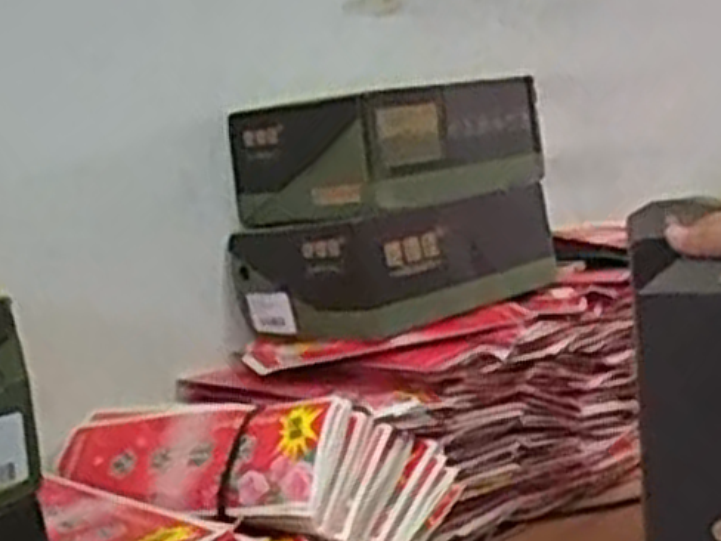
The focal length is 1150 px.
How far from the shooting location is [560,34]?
1785 mm

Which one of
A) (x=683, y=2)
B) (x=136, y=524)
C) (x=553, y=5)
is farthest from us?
(x=683, y=2)

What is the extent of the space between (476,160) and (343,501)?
455 mm

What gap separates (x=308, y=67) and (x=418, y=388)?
49.8cm

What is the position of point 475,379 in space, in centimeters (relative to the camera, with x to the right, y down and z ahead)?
(11.7, 11.1, 116.7)

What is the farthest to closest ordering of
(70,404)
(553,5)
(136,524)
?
(553,5), (70,404), (136,524)

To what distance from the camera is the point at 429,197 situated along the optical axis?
1240 mm

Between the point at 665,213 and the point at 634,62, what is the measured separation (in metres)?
1.017

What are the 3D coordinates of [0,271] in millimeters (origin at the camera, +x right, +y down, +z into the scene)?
(-340, 1, 1110)

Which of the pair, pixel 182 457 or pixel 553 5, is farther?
pixel 553 5

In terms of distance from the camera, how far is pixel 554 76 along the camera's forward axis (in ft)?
5.822

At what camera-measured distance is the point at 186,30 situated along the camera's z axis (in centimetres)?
131.0

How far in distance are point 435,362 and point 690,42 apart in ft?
4.389

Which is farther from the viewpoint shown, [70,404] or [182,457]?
[70,404]

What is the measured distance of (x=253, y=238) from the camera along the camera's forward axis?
50.74 inches

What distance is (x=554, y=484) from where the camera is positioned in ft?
4.145

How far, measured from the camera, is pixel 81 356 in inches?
47.40

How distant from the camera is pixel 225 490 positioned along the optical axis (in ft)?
3.375

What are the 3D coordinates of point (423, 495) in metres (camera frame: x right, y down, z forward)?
(0.060, 0.216, 1.098)

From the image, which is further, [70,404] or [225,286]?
[225,286]

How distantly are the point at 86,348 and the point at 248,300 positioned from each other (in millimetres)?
179

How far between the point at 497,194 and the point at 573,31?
621 millimetres

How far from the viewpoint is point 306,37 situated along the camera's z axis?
145.4 cm
